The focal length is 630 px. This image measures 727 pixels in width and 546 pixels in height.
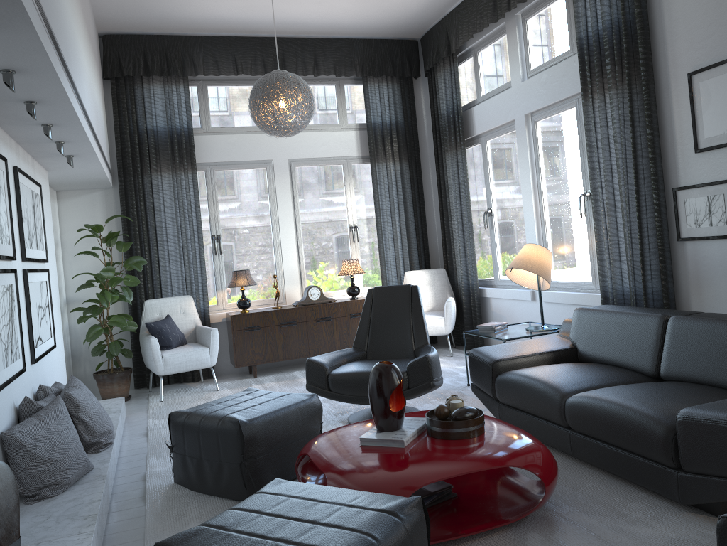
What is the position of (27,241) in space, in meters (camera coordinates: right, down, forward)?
(-1.90, -0.04, 3.56)

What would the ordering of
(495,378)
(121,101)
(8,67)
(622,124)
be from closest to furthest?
(8,67) → (495,378) → (622,124) → (121,101)

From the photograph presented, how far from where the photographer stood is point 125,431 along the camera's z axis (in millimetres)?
4342

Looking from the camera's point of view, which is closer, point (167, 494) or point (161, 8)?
point (167, 494)

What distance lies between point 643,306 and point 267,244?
3.66 meters

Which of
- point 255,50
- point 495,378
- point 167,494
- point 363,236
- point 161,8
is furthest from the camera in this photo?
point 363,236

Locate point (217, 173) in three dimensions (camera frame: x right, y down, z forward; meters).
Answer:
(-1.45, -0.74, 6.24)

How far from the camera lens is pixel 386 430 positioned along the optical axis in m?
2.58

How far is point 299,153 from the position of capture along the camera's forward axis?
21.3ft

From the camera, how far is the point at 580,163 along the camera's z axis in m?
4.74

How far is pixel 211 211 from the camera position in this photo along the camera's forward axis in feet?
20.3

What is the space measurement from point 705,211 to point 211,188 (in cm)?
432

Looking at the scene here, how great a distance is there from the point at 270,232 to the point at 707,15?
4216mm

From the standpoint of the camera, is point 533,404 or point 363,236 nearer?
point 533,404

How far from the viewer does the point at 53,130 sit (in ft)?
11.2

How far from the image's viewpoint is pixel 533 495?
253 cm

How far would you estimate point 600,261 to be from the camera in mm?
4362

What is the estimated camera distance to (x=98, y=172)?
4.93 meters

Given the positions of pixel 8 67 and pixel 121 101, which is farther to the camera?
pixel 121 101

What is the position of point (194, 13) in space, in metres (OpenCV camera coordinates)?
(-1.49, -2.07, 5.55)

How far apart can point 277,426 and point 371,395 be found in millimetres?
642

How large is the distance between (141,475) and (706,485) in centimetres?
269

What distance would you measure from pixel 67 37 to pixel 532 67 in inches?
141
